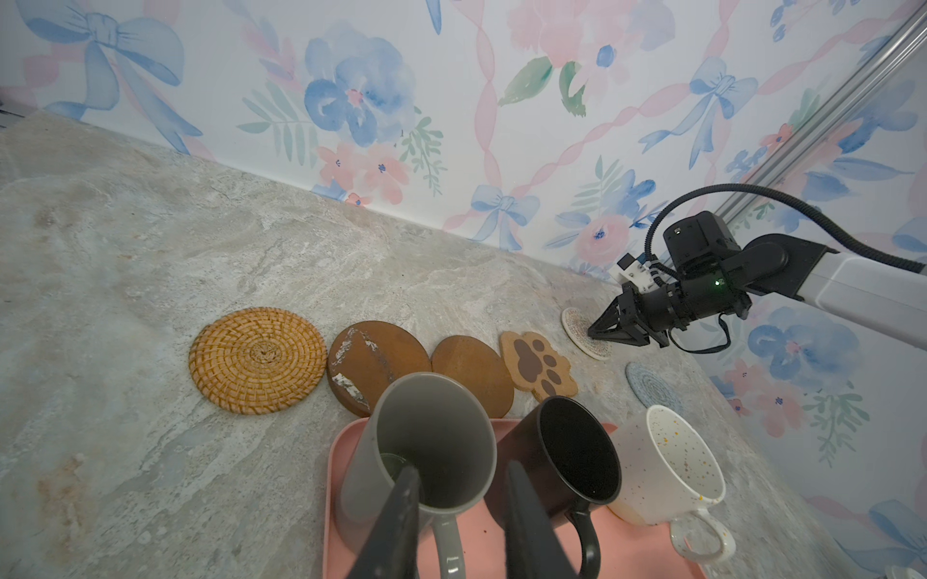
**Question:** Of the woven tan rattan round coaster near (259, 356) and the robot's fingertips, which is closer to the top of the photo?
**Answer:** The woven tan rattan round coaster near (259, 356)

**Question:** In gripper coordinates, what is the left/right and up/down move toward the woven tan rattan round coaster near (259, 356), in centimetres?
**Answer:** Left 17.4 centimetres / down 8.8 centimetres

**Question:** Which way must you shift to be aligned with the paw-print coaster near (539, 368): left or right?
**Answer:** Right

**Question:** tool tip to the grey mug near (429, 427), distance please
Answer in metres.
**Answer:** About 0.164 metres

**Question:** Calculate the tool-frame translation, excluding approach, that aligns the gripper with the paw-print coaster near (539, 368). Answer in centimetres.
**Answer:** Right 11.9 centimetres / down 19.8 centimetres

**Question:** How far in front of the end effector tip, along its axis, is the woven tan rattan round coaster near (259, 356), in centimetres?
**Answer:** About 18.0 centimetres

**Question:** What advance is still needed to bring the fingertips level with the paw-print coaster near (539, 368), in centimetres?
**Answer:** About 29.9 centimetres

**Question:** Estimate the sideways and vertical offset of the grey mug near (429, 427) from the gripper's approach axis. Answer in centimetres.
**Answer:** Left 1.8 centimetres / down 10.9 centimetres

